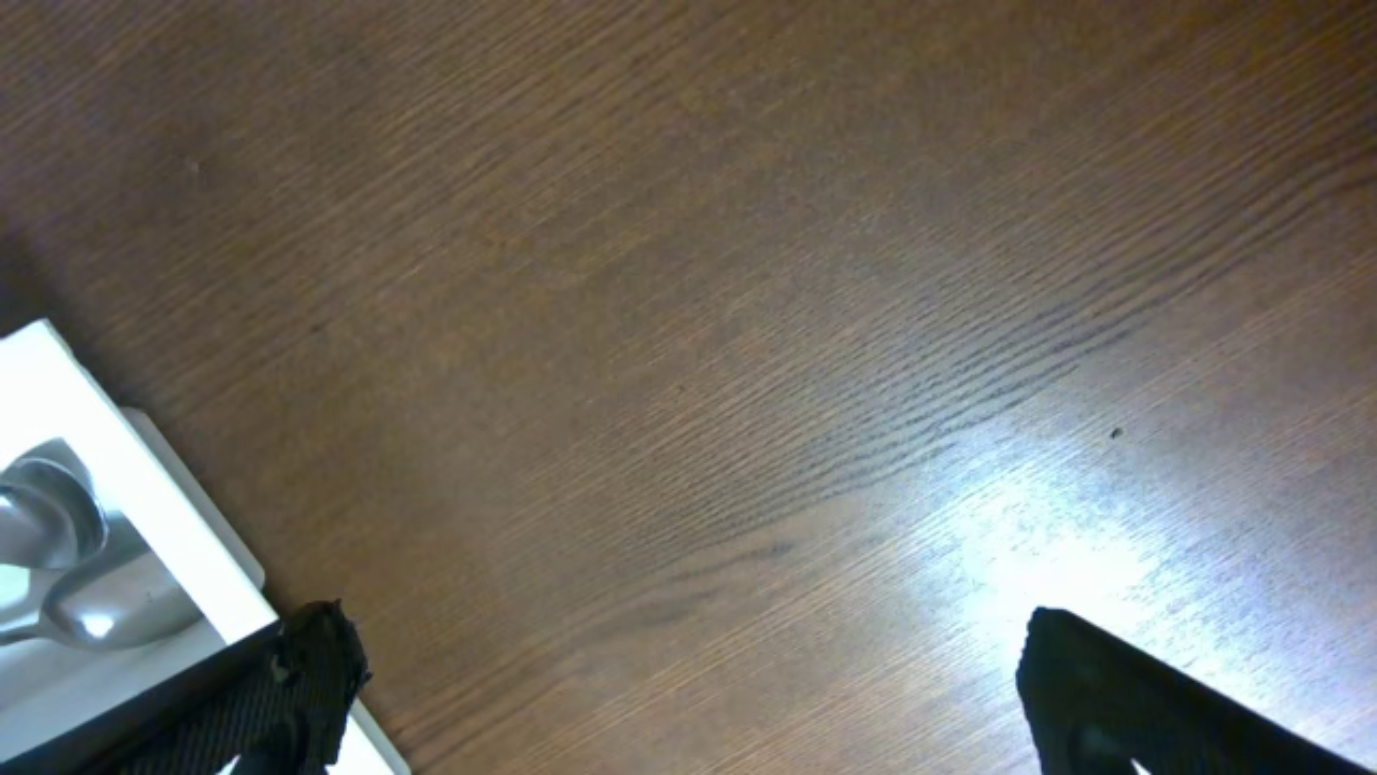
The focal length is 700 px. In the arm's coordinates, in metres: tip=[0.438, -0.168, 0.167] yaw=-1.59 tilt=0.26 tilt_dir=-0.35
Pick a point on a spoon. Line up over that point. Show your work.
Spoon: at (50, 513)
Spot straight below the gripper: (644, 395)
Offset right in the image ≈ -0.205 m
Offset up in the image ≈ -0.037 m
Image right, in the arm's axes = (cos(yaw), sin(yaw)) = (cos(-1.59), sin(-1.59)) = (-0.019, -1.000)
Image up, in the arm's axes = (-sin(yaw), cos(yaw)) = (1.000, -0.019)
Move = offset right * image right + offset up * image up = -0.205 * (-0.019, -1.000) + (-0.037) * (1.000, -0.019) = (-0.033, 0.206) m
New position = tip + move = (0.438, -0.168) + (-0.033, 0.206) = (0.405, 0.038) m
Length of the move = sqrt((-0.033)^2 + 0.206^2) = 0.209 m
Already lined up (within 0.02 m)? 0.209 >= 0.02, so no
